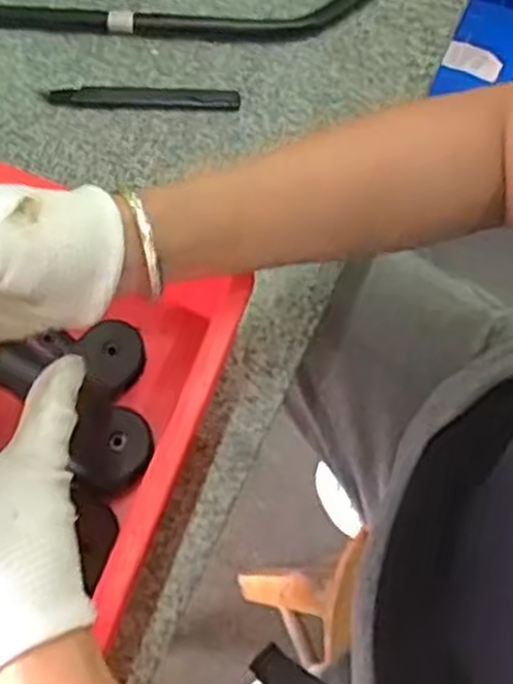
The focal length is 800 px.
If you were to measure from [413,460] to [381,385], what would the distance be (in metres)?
0.070

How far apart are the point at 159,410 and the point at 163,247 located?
0.507 ft

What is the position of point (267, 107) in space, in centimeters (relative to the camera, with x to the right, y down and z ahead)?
(0.9, -16.9, 56.3)

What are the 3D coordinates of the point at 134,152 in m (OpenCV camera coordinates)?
(-0.086, -0.135, 0.552)

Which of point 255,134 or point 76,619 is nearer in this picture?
point 76,619

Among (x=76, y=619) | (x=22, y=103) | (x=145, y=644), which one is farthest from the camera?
(x=22, y=103)

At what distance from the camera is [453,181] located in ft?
1.326

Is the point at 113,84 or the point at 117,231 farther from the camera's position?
the point at 113,84

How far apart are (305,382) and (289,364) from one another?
13.6cm

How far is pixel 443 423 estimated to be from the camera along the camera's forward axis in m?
0.556

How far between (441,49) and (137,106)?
233 mm

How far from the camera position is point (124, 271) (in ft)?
1.151

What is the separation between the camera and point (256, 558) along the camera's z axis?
121.1 centimetres

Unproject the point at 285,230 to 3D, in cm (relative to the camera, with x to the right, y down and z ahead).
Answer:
(1.3, -5.4, 38.6)

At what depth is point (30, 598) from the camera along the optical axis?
1.027ft

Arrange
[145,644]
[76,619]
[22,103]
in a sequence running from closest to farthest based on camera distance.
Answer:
[76,619] < [145,644] < [22,103]

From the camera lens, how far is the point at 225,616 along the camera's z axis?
1.173 meters

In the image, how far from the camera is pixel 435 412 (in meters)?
0.570

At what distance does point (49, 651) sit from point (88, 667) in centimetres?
1.6

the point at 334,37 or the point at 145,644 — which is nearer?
the point at 145,644

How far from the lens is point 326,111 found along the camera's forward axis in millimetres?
571

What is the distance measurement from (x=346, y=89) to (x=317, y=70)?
0.025 meters

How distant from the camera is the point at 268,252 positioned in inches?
15.30
